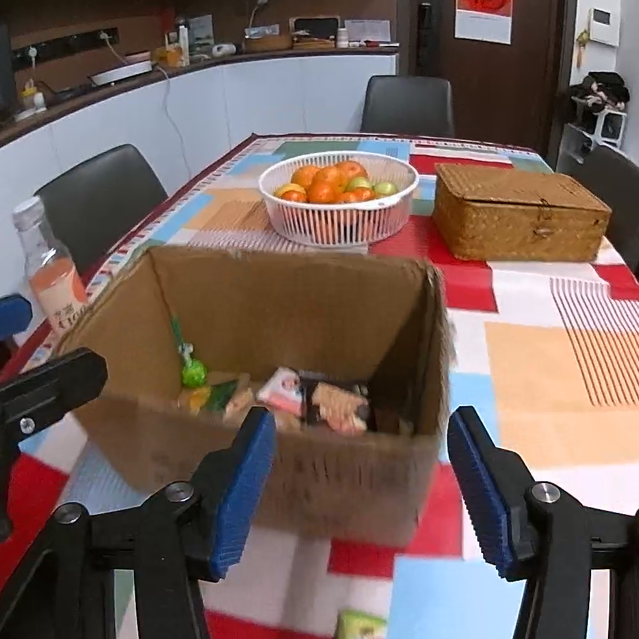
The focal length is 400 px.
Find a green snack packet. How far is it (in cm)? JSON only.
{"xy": [357, 631], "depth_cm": 19.1}
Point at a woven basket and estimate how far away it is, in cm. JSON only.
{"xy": [490, 213], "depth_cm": 50.2}
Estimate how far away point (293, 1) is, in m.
1.668
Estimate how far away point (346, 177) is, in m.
0.642
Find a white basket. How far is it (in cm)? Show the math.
Pixel: (317, 225)
Edge pixels: (264, 201), (411, 197)
Size in pixels = √((411 − 264)² + (201 − 197)²) = 147 px
Actual size ≈ 21.3 cm
Depth = focal length × actual size ÷ size in pixels = 400 × 21.3 ÷ 147 = 58.0 cm
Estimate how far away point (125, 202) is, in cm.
84.0
